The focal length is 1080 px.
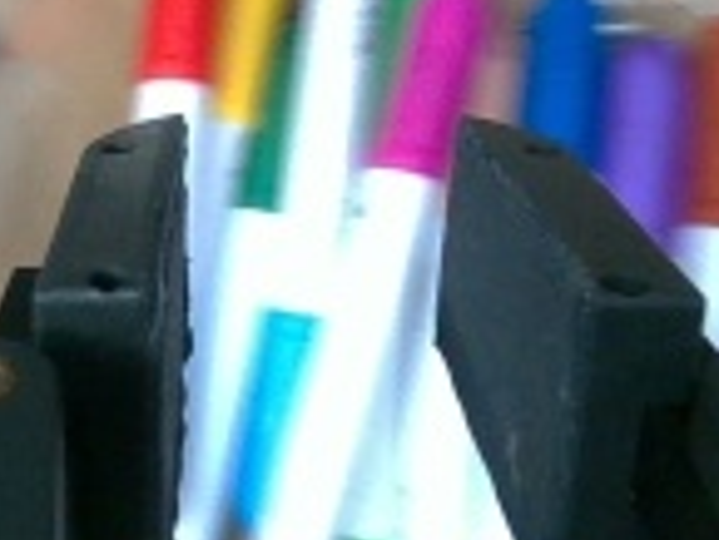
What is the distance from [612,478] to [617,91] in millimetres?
159

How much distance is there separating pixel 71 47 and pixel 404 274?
0.376 ft

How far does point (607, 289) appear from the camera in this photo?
79mm

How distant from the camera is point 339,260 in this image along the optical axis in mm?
224

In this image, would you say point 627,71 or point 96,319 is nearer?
point 96,319

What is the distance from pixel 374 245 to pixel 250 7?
0.196ft

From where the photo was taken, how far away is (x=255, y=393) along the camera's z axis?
0.225 meters

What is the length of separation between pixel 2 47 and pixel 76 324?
0.740 feet

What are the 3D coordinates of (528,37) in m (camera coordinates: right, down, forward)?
(0.036, -0.051, 0.237)

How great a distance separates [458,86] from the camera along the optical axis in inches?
8.79

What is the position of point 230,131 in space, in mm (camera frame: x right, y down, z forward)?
(-28, -30, 230)

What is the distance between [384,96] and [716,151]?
0.219ft

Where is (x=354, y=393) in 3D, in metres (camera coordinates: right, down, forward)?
(-0.002, 0.024, 0.218)

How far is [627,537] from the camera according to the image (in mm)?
85

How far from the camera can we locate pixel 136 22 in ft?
0.892

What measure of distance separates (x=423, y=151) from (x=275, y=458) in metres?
0.068

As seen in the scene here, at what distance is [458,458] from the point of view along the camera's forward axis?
0.720 ft

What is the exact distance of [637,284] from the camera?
0.079 metres

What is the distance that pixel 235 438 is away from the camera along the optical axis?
225 millimetres
